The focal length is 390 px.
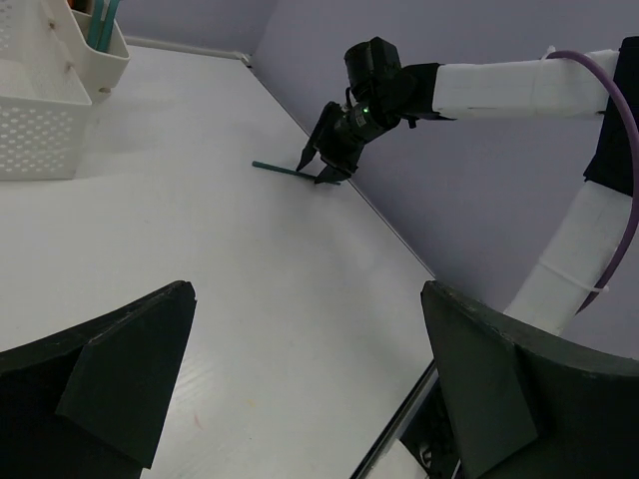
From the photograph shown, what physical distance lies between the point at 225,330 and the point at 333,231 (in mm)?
280

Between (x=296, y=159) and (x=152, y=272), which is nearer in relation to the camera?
(x=152, y=272)

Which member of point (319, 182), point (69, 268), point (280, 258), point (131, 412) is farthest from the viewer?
point (319, 182)

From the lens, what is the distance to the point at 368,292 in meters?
0.589

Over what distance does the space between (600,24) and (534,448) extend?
2.232 ft

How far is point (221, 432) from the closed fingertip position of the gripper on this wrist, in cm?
26.2

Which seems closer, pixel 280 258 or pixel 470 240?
pixel 280 258

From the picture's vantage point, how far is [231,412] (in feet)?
1.189

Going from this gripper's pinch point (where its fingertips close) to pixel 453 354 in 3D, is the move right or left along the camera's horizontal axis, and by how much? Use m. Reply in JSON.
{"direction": "right", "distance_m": 0.044}

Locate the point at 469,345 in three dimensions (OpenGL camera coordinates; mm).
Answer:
(38, -26, -101)

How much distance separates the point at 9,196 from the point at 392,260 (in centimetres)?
53.1

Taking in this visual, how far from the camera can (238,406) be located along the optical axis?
369mm

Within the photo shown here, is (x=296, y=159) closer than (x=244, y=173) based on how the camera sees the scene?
No

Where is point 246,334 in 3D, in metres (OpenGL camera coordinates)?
(-0.083, -0.097, -0.423)

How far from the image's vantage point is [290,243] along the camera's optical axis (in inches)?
21.89

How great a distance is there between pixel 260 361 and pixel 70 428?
0.348 meters

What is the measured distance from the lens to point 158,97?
59.5cm

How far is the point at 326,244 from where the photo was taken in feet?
1.981

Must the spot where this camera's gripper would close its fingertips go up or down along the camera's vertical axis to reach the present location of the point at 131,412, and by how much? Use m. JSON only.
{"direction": "down", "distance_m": 0.027}

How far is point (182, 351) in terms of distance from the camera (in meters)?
0.134

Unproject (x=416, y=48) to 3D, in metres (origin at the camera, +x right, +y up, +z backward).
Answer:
(0.169, 0.352, -0.695)

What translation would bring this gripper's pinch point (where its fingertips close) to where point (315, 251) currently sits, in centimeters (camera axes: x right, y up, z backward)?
(-0.5, 0.6, -42.8)

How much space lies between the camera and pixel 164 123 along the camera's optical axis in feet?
1.853

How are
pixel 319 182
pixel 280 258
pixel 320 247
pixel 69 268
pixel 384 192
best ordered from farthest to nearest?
pixel 384 192 → pixel 319 182 → pixel 320 247 → pixel 280 258 → pixel 69 268

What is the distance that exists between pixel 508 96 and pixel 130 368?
42.7 cm

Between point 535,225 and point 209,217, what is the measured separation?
529 mm

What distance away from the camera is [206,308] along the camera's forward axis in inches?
16.34
